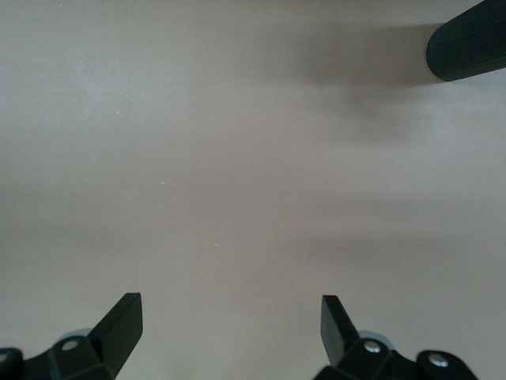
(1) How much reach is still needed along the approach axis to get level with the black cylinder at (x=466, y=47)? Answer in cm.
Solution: About 25.9cm along the axis.
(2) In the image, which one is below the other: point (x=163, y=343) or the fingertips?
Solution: Point (x=163, y=343) appears below the fingertips in the image.
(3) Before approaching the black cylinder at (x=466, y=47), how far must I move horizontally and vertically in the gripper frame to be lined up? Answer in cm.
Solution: It's 29.2cm right and 21.9cm up.
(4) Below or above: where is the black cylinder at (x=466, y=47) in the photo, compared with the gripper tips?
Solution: The black cylinder at (x=466, y=47) appears above the gripper tips in the photo.
